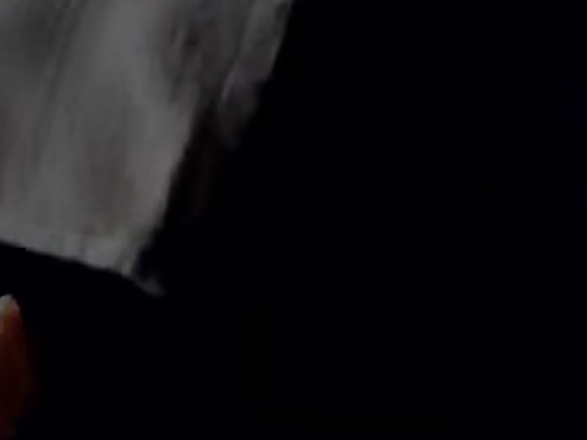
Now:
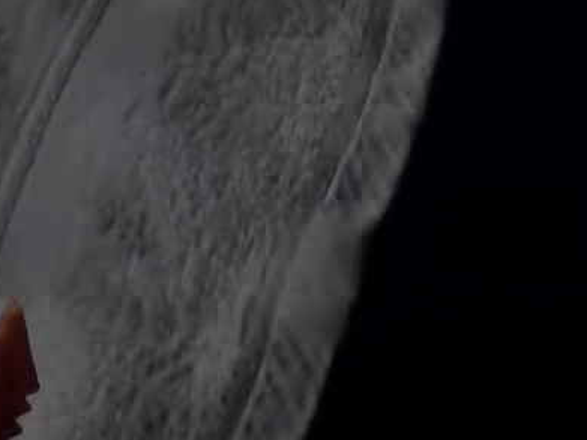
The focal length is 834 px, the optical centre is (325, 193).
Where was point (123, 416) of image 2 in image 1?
[192, 4]
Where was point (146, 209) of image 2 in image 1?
out of view
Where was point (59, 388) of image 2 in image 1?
[151, 2]
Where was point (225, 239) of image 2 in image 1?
out of view
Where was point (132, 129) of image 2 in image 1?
out of view
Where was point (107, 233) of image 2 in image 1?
out of view
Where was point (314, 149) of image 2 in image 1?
out of view
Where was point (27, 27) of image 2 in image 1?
out of view
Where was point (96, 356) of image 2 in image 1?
out of view
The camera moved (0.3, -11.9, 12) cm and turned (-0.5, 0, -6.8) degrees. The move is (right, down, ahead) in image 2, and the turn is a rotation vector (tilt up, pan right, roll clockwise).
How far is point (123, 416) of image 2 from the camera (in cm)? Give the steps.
Match in image 1: (192, 4)
Lens distortion: too large to triangulate
Depth by eye ~ 15.9 cm
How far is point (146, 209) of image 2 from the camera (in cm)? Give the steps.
Match in image 1: out of view, so can't triangulate
Depth by eye ~ 17.5 cm
